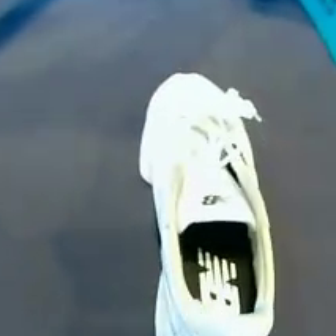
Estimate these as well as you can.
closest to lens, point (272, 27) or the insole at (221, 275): insole at (221, 275)
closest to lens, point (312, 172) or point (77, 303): point (77, 303)
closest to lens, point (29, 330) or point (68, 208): point (29, 330)
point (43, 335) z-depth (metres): 0.26
